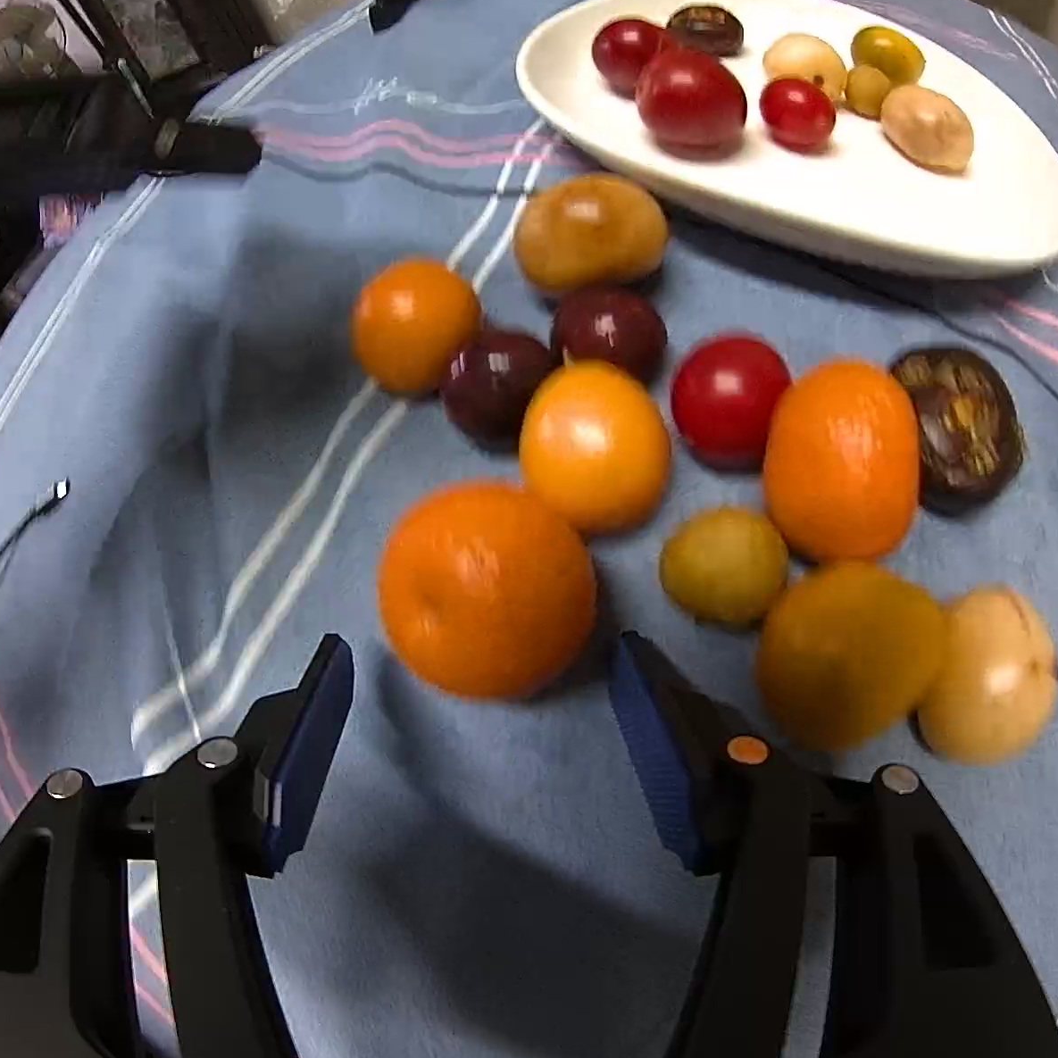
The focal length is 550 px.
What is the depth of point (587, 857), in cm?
10.2
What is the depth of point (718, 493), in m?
0.127
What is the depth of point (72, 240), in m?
0.312
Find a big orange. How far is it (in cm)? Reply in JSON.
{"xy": [487, 588], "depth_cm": 9.6}
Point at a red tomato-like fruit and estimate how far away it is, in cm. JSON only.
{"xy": [729, 398], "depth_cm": 11.2}
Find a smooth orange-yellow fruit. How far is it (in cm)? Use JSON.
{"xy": [594, 447], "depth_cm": 11.2}
